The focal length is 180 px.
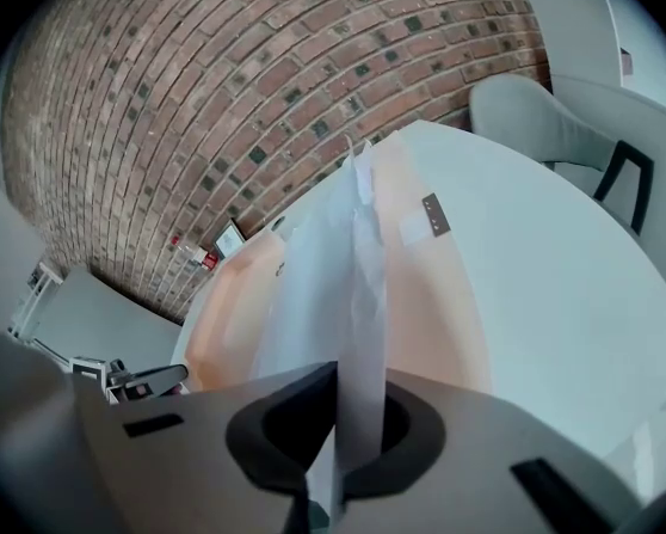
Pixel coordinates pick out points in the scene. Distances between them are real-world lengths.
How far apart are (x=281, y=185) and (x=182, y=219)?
1.320 ft

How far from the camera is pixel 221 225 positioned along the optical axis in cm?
58.8

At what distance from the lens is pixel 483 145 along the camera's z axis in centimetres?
18.0

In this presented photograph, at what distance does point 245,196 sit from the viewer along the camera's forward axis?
527mm

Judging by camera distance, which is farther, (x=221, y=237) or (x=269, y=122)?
(x=221, y=237)

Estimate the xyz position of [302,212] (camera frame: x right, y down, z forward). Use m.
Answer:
(-0.079, -0.142, 0.454)

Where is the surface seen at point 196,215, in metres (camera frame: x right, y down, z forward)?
(-0.484, -0.184, 0.546)

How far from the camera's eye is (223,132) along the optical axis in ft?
1.259

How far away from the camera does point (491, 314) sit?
0.101 meters

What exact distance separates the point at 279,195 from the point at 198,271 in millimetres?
556

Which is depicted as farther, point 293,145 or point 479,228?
point 293,145

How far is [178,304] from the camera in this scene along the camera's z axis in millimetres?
902

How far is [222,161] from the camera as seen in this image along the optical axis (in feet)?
1.447

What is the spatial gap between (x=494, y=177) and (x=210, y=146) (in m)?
0.630

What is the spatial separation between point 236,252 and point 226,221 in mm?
269

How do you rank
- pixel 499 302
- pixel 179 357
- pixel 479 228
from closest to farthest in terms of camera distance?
pixel 499 302, pixel 479 228, pixel 179 357

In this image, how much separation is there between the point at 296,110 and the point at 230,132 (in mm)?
184

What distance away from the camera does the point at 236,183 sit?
1.619ft

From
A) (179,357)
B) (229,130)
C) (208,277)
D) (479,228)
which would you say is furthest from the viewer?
(208,277)

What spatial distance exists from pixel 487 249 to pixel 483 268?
20 mm

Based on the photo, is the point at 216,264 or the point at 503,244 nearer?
the point at 503,244

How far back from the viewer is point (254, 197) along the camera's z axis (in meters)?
0.533

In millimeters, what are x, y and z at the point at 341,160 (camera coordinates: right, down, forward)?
(24, -304, 475)
